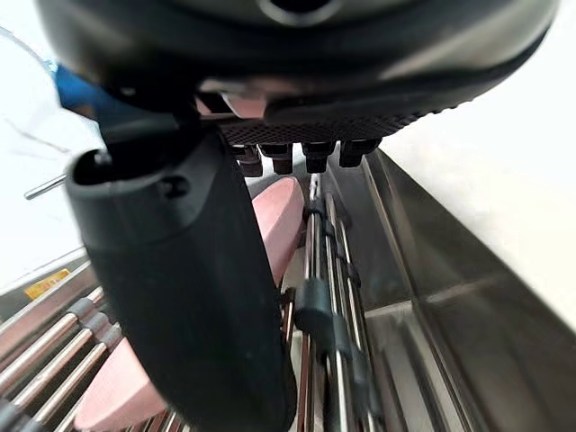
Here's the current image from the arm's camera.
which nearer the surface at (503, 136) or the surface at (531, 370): The surface at (531, 370)
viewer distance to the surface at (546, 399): 10.2 cm
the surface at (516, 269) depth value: 10.8 cm
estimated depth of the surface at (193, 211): 4.8 cm
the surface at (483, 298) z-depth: 13.2 cm
